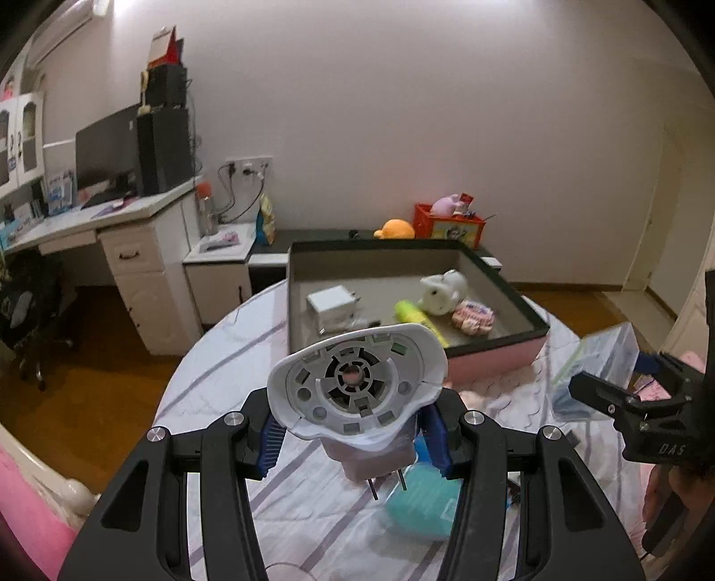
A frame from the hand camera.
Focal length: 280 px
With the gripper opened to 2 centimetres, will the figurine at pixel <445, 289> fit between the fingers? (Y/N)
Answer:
N
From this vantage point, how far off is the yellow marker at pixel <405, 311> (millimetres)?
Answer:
326 millimetres
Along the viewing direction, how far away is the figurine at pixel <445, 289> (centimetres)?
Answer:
31.7 centimetres
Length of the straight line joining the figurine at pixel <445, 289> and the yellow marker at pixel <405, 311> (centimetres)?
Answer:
5.5 centimetres
